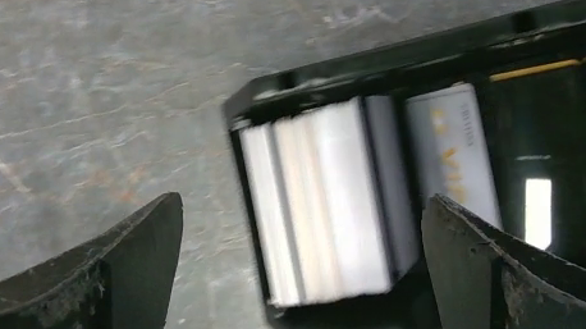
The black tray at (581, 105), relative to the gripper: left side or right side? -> right
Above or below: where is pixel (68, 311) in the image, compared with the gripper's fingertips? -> below
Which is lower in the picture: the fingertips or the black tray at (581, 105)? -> the fingertips
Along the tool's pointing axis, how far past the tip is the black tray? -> approx. 64mm
